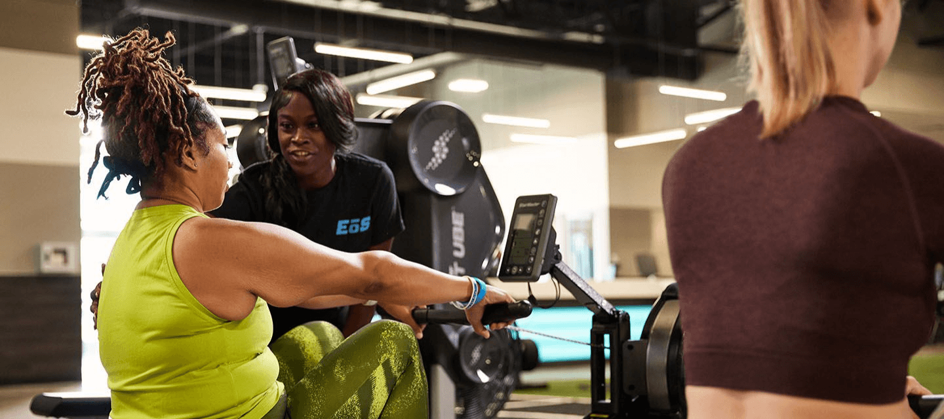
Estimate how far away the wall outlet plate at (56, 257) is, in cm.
693.4
